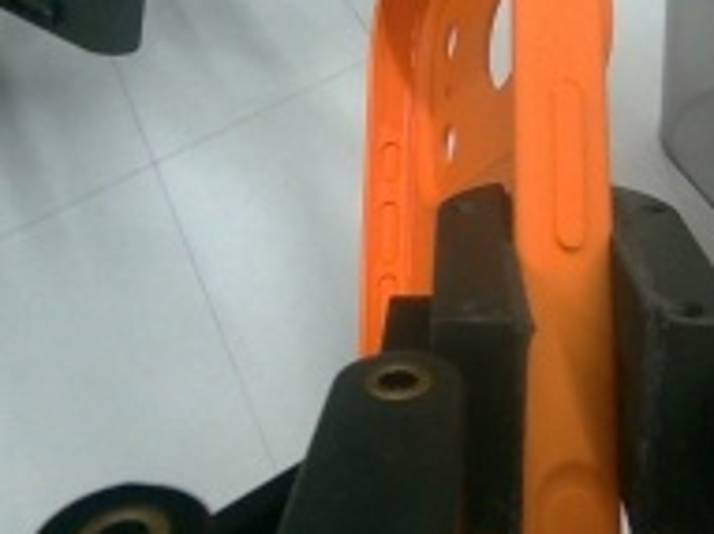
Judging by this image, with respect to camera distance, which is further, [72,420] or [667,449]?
[72,420]

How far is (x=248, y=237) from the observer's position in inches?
10.94

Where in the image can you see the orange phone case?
(510,106)

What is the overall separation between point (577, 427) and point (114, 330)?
0.702ft

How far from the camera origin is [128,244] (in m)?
0.288

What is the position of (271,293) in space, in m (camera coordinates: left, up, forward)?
(0.026, -0.008, 0.265)

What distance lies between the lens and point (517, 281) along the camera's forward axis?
0.264 feet

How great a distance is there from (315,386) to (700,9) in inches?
5.83

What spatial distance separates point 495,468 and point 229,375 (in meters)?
0.185

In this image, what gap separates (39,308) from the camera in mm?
284

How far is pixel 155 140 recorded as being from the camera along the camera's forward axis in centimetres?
31.0

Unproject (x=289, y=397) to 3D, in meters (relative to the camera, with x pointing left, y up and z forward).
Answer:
(0.019, -0.038, 0.245)

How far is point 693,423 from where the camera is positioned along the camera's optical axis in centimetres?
7.2

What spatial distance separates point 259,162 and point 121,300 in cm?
6.5

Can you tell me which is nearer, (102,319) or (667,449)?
(667,449)

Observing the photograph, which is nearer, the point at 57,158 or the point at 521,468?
the point at 521,468

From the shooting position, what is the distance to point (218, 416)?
0.814ft

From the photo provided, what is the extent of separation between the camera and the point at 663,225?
0.090 metres
